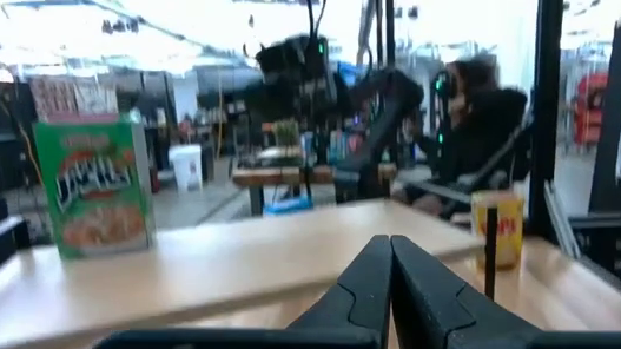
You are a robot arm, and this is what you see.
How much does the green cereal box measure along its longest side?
roughly 11.8 cm

